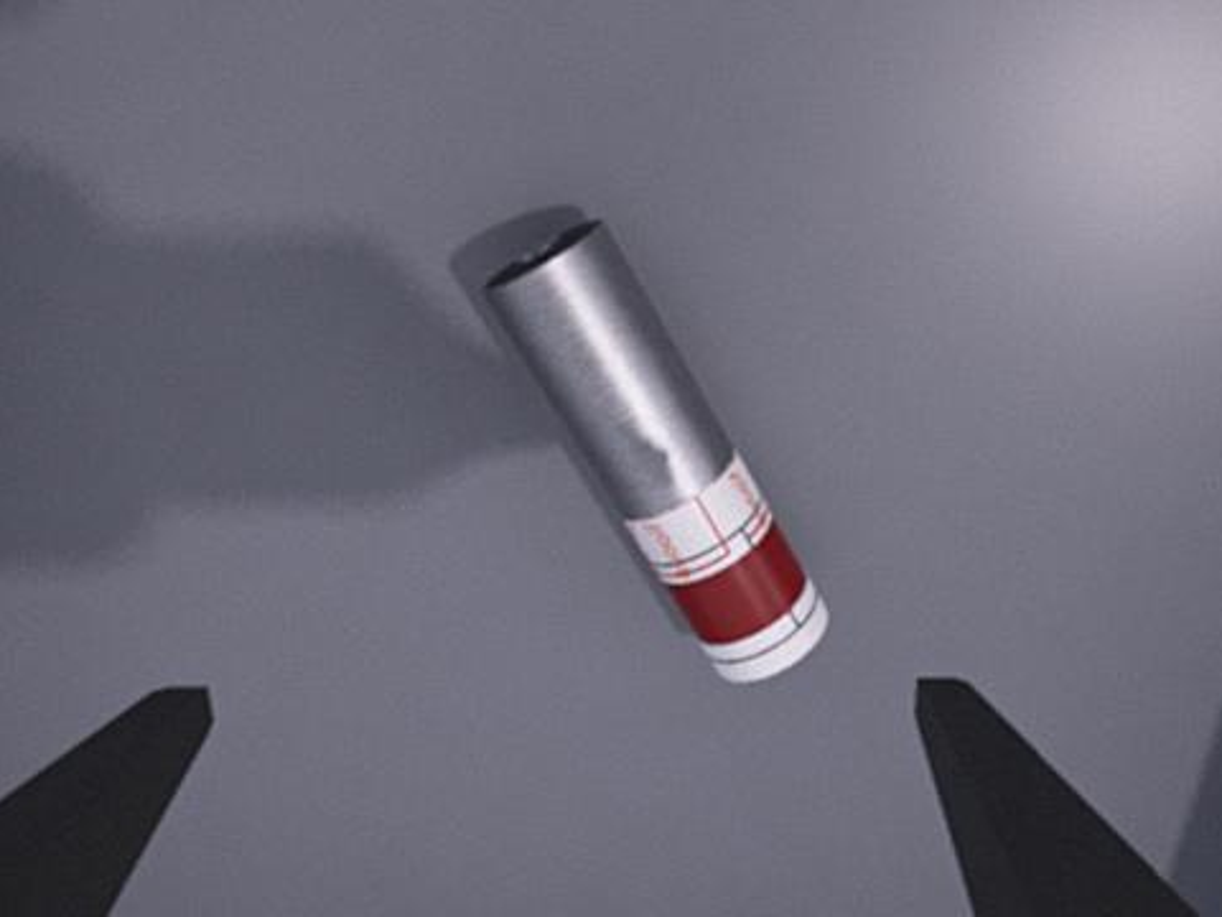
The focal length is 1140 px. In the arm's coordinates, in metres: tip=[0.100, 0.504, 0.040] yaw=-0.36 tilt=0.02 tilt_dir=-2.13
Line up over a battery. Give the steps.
Battery: pixel (658, 449)
Going straight down, the gripper lands at: (601, 472)
Offset right in the image ~ 0.008 m
Offset up in the image ~ 0.004 m
Image right, in the arm's axes = (cos(yaw), sin(yaw)) = (cos(-0.36), sin(-0.36)) = (0.936, -0.352)
Image up, in the arm's axes = (-sin(yaw), cos(yaw)) = (0.352, 0.936)
Move = offset right * image right + offset up * image up = 0.008 * (0.936, -0.352) + 0.004 * (0.352, 0.936) = (0.009, 0.001) m
Target = tip + move = (0.100, 0.504) + (0.009, 0.001) = (0.109, 0.505) m
Distance to move = sqrt(0.009**2 + 0.001**2) = 0.009 m
Lined up before moving (within 0.02 m)? 0.009 < 0.02, so yes
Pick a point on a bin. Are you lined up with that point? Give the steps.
Bin: pixel (910, 319)
Going straight down, the gripper lands at: (601, 472)
Offset right in the image ~ 0.043 m
Offset up in the image ~ 0.016 m
Image right, in the arm's axes = (cos(yaw), sin(yaw)) = (cos(-0.36), sin(-0.36)) = (0.936, -0.352)
Image up, in the arm's axes = (-sin(yaw), cos(yaw)) = (0.352, 0.936)
Move = offset right * image right + offset up * image up = 0.043 * (0.936, -0.352) + 0.016 * (0.352, 0.936) = (0.046, 0.000) m
Target = tip + move = (0.100, 0.504) + (0.046, 0.000) = (0.146, 0.504) m
Distance to move = sqrt(0.046**2 + 0.000**2) = 0.046 m
Lined up (within 0.02 m)? 0.046 >= 0.02, so no
